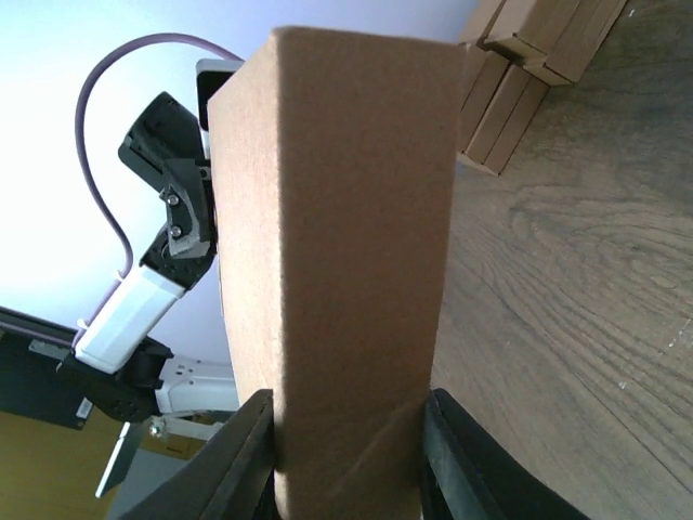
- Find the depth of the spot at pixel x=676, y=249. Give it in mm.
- Approximately 328 mm.
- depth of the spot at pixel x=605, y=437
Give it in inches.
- Approximately 13 in.
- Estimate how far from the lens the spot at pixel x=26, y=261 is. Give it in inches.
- Approximately 31 in.
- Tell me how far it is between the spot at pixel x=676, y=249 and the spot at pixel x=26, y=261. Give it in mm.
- Approximately 961 mm.
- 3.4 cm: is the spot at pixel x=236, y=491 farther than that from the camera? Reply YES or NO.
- YES.
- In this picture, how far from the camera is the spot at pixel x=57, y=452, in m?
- Approximately 1.39 m.
